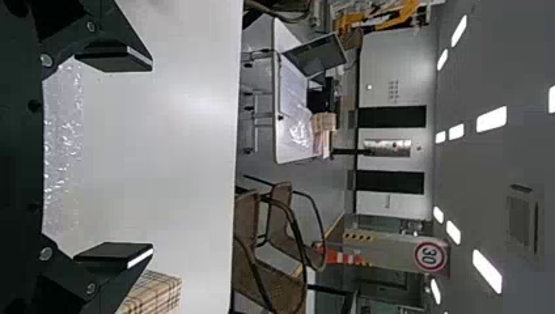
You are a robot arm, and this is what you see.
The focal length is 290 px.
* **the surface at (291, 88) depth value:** 1.3 m
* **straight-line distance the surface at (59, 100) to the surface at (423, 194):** 10.5 m
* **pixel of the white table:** (190, 151)
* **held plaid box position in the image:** no held plaid box in view
